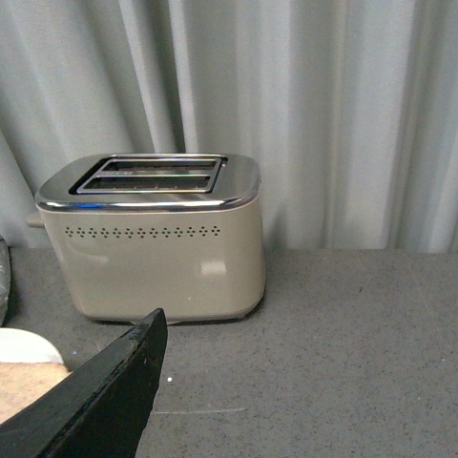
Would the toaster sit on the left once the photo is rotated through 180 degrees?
no
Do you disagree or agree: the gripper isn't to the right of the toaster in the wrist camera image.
disagree
